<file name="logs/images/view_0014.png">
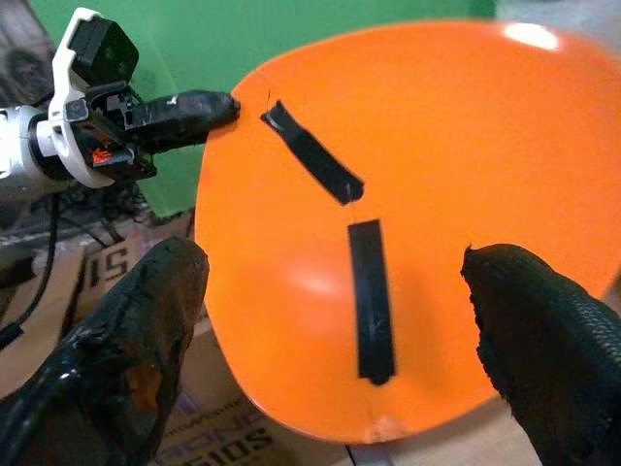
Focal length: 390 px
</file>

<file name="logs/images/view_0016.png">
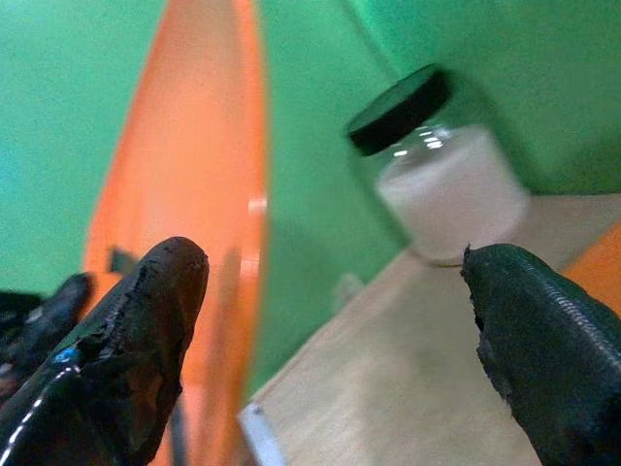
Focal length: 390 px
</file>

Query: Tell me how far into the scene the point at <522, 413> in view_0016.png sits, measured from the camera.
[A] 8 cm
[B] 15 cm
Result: A
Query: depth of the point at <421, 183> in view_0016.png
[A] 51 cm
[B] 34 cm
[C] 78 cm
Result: B
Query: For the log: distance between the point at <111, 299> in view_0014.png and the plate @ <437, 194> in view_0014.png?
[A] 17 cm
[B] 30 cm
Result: A
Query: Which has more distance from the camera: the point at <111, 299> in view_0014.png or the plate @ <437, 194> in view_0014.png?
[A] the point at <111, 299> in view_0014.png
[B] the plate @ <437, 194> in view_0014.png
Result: B
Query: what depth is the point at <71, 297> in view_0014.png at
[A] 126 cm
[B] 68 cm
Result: B
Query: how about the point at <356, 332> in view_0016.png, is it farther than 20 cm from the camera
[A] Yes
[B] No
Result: A
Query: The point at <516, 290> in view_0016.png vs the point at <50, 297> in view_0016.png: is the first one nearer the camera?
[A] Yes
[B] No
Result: A
